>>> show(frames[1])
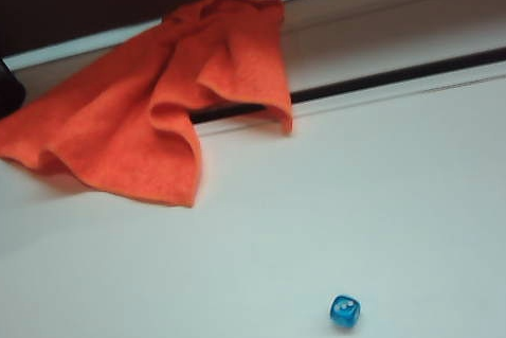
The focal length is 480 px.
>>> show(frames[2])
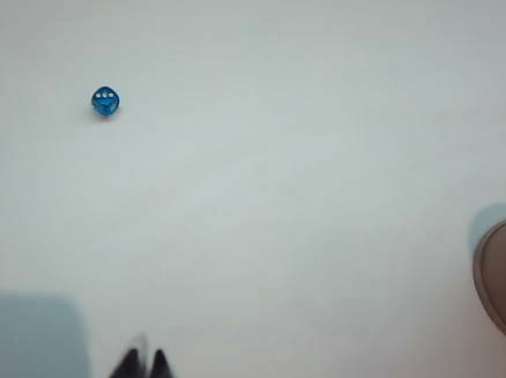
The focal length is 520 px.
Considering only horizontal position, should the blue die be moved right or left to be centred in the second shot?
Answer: Right.
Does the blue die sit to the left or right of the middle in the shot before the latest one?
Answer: Right.
